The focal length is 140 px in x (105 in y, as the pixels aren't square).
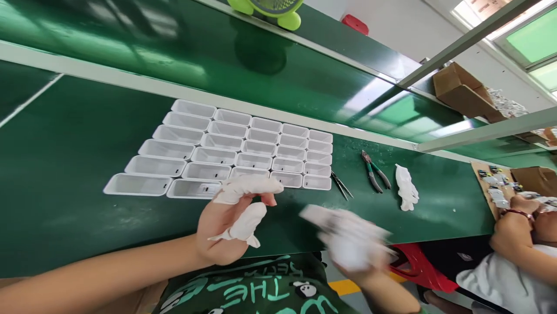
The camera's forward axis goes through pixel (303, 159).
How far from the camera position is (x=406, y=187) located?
37.5 cm

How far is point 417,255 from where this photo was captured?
0.768 meters

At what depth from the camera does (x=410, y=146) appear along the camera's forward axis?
19.19 inches

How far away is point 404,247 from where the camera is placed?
786 mm

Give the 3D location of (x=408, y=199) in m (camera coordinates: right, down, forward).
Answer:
(0.284, 0.144, 0.368)

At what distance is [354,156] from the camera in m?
0.373

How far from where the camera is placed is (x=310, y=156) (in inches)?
13.21

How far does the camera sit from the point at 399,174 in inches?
15.52

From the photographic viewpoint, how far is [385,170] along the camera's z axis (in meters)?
0.400

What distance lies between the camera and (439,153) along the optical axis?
22.16 inches

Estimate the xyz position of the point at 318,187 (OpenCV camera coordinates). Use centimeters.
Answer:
(3.3, 8.0, 29.6)
